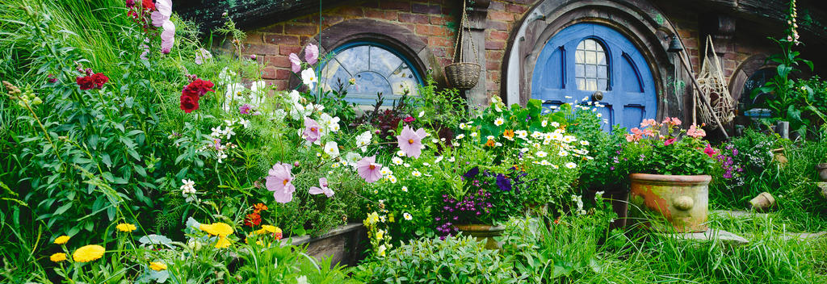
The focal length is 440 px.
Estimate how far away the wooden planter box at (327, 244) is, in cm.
214.3
